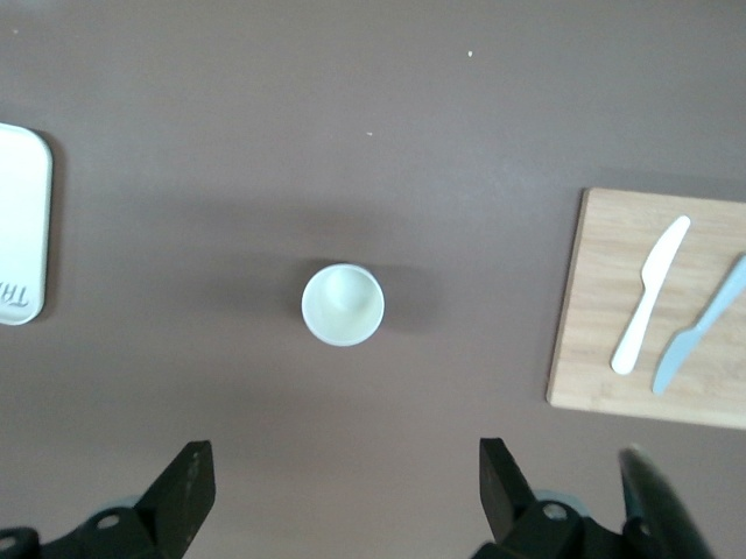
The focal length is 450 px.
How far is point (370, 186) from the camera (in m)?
0.473
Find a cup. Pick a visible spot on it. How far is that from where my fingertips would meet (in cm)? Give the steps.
Where the fingertips would meet: pixel (346, 445), depth ~ 16.4 cm
Cup: pixel (343, 296), depth ~ 49.1 cm
Ahead = object depth - fingertip depth = 49.1 - 16.4 = 32.7 cm
Right of the fingertips ~ -2.5 cm
Down from the fingertips ~ -4.3 cm
Straight-line distance = sqrt(ahead**2 + right**2 + down**2) = sqrt(32.7**2 + (-2.5)**2 + (-4.3)**2) = 33.1 cm
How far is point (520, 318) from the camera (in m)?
0.488
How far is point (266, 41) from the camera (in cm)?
45.2
